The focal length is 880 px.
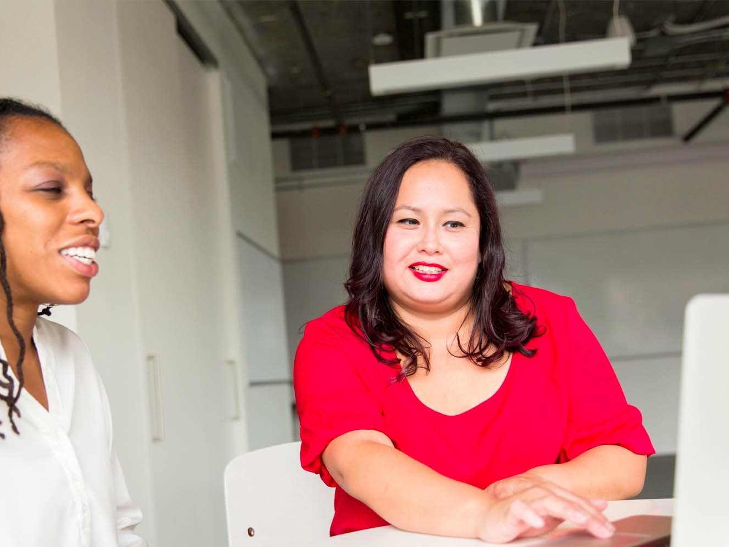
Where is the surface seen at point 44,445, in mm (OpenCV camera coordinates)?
(-468, 251, 1280)

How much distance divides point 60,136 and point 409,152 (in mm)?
718

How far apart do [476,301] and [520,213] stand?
8.10 m

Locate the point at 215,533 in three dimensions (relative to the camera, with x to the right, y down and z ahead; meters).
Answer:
(-0.78, 1.35, 4.58)

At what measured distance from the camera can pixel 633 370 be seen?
9511 millimetres

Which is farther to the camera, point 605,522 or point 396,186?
point 396,186

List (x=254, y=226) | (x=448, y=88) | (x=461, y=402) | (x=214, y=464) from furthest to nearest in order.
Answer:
(x=448, y=88) → (x=254, y=226) → (x=214, y=464) → (x=461, y=402)

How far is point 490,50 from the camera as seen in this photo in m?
5.55

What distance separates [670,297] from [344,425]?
8.68 m

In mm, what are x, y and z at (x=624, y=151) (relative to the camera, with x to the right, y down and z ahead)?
(2865, -1340, 9698)

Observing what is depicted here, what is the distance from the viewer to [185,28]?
4.85m

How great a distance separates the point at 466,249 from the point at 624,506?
57cm

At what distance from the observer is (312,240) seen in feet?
32.8

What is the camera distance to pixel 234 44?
6.24m

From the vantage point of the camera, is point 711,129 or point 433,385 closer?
point 433,385

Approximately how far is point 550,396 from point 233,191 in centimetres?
404

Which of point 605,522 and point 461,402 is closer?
point 605,522

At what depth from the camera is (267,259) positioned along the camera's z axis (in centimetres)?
665

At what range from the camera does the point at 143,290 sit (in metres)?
3.48

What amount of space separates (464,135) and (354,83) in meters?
1.35

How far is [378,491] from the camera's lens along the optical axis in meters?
1.38

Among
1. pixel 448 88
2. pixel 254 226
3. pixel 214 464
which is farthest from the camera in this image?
pixel 448 88

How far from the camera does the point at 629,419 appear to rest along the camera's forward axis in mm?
1651
